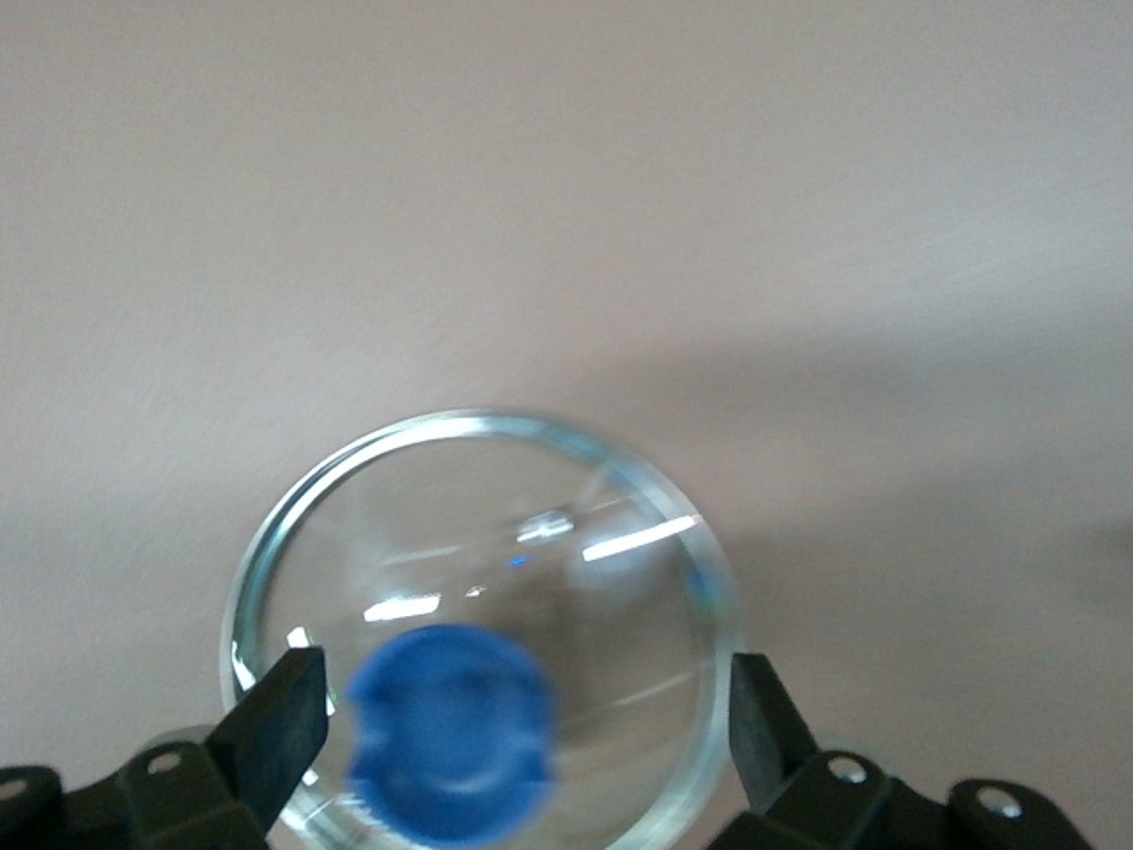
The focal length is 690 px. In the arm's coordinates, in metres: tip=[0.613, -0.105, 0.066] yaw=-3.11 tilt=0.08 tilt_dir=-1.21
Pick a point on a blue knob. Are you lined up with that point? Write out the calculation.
Blue knob: at (450, 728)
Going straight down, the gripper lands at: (533, 673)
Offset right in the image ≈ -0.022 m
Offset up in the image ≈ -0.015 m
Image right, in the arm's axes = (cos(yaw), sin(yaw)) = (cos(-3.11), sin(-3.11)) = (-1.000, -0.032)
Image up, in the arm's axes = (-sin(yaw), cos(yaw)) = (0.032, -1.000)
Move = offset right * image right + offset up * image up = -0.022 * (-1.000, -0.032) + (-0.015) * (0.032, -1.000) = (0.022, 0.016) m
Goal = tip + move = (0.613, -0.105) + (0.022, 0.016) = (0.635, -0.089) m
Length of the move = sqrt(0.022^2 + 0.016^2) = 0.027 m
Lined up (within 0.02 m)? 0.027 >= 0.02, so no
